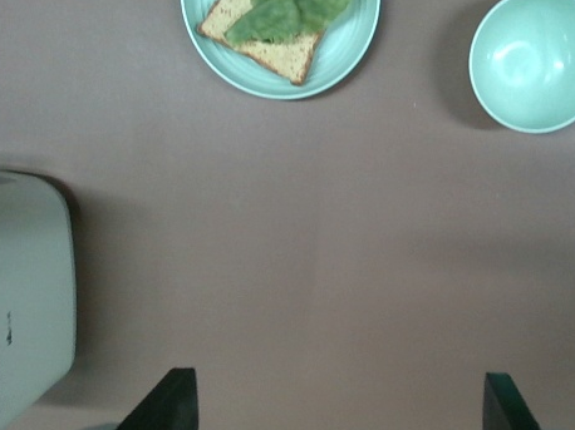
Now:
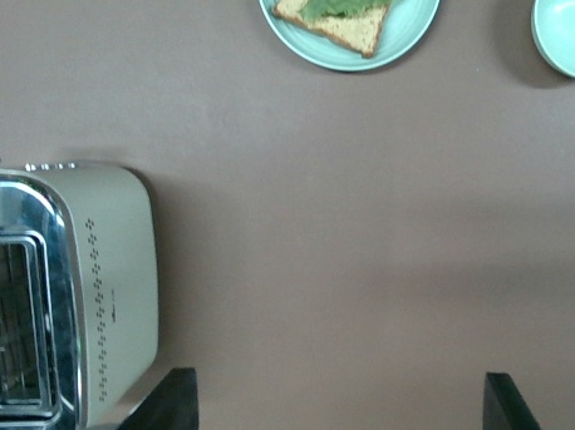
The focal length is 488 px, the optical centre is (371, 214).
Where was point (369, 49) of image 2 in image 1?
[297, 78]
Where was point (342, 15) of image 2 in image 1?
[268, 41]
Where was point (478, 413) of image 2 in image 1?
out of view
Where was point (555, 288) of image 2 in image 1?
[478, 332]
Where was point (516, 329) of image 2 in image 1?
[435, 367]
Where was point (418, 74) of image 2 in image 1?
[351, 105]
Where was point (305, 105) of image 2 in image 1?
[232, 128]
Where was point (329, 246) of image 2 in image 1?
[251, 271]
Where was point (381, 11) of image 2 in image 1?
[312, 39]
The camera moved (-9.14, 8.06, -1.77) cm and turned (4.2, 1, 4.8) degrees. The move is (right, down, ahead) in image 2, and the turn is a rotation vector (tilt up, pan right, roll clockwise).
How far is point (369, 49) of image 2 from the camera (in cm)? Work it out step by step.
Same point in image 1: (297, 78)
Lens distortion: small
Corrected for the turn = (297, 78) rotated by (-4.2, -1, -4.8) degrees = (280, 122)
Parallax in x = 280 - 369 = -89 px
Pixels from centre = 280 - 371 = -91 px
Depth = (focal length · move right - pixels from centre · move ahead) / parallax = (488 · (-9.14) - (-91) · (-1.77)) / (-89) = (-4460.32 - 161.07) / (-89) = -4621.39 / (-89) = 51.9 cm
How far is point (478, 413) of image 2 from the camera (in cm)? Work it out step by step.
Same point in image 1: out of view, so can't triangulate
Depth by eye ≈ 60.2 cm
